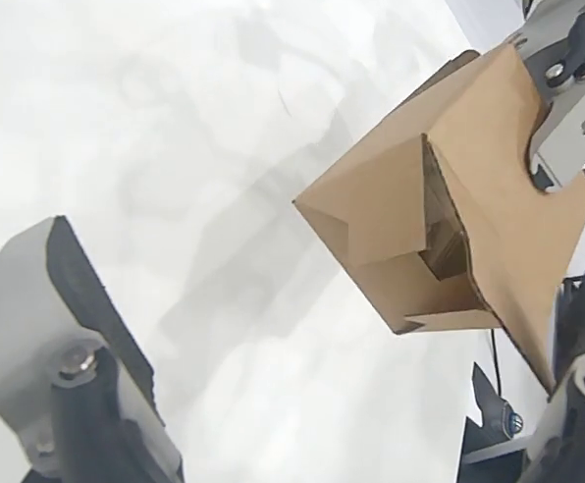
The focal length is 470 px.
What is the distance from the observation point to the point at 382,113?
41.1 cm

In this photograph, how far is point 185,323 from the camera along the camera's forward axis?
0.25 m

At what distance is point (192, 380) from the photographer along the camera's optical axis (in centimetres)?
24.5

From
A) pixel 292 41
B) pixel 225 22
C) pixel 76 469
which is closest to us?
pixel 76 469

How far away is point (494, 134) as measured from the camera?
15.6 centimetres

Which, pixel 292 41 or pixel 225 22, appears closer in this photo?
pixel 225 22

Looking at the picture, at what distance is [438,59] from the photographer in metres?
0.51

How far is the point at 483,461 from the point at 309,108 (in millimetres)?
666

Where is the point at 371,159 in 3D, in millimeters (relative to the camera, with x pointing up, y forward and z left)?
(27, 156, -26)

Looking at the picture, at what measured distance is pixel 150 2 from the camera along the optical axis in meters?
0.27

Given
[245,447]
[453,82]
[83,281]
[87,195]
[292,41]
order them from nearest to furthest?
1. [83,281]
2. [453,82]
3. [87,195]
4. [245,447]
5. [292,41]

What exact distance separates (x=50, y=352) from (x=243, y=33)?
0.927 ft

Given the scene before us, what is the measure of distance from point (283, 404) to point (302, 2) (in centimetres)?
29.6

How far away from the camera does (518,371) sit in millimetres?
1753

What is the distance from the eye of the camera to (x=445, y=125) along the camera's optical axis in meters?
0.14

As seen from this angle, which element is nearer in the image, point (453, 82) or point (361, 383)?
point (453, 82)

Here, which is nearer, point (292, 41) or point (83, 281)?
point (83, 281)

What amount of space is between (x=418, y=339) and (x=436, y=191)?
0.882 ft

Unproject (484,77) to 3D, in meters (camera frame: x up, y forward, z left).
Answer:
(0.059, 0.159, -0.068)

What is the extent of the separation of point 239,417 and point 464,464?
659 mm

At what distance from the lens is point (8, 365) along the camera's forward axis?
0.261 feet

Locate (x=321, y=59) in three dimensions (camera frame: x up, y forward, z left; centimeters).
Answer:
(14.3, 36.5, -2.2)

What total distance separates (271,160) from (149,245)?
0.10 metres
